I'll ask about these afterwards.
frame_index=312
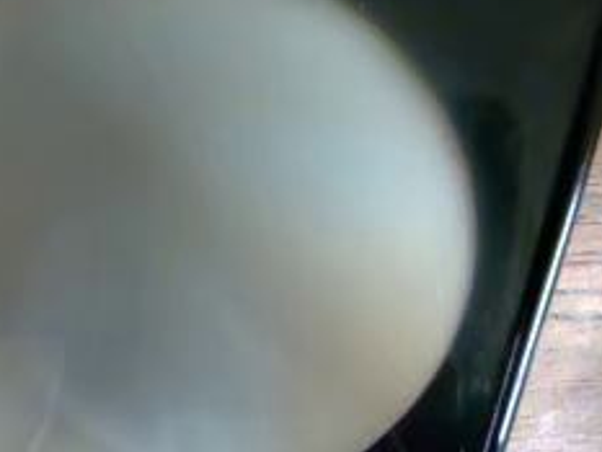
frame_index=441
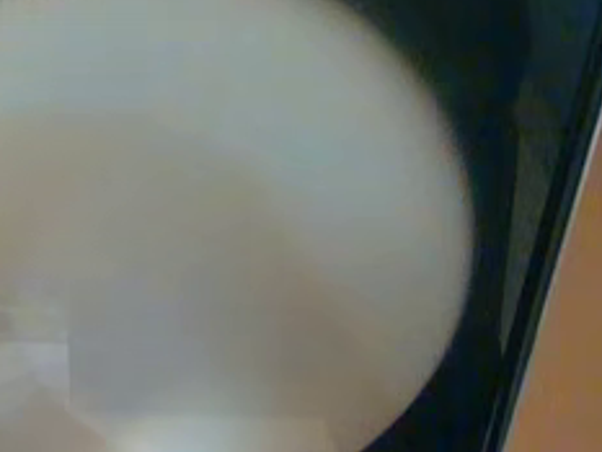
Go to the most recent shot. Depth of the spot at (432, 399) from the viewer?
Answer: ~3.3 inches
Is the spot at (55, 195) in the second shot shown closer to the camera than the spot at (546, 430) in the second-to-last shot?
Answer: yes
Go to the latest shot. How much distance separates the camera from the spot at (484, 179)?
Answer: ~3.0 inches
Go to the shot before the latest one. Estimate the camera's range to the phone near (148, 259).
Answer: ~2.8 inches
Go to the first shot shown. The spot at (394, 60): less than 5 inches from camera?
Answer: yes
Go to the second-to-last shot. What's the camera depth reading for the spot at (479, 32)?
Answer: ~2.9 inches
